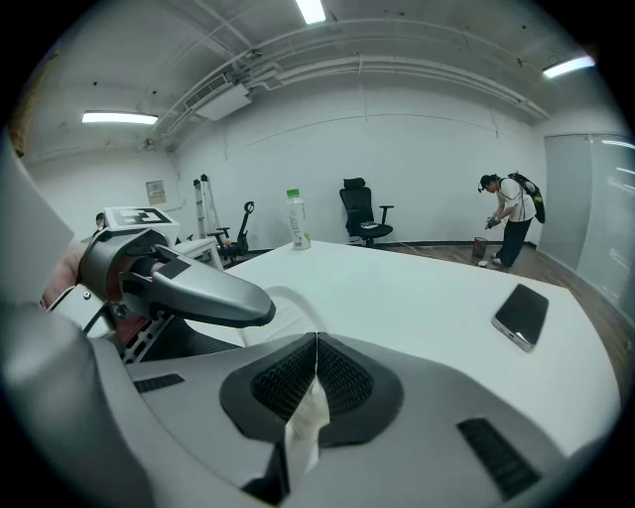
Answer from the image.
In this image, the depth of pixel x=427, y=345 is roughly 6.0 inches.
The camera depth at pixel x=230, y=207 is 109.9 inches.
Seen from the camera, pixel x=412, y=346 lies at a depth of 6.2 inches.
From where the picture was taken, pixel x=296, y=236 is about 19.5 inches away.
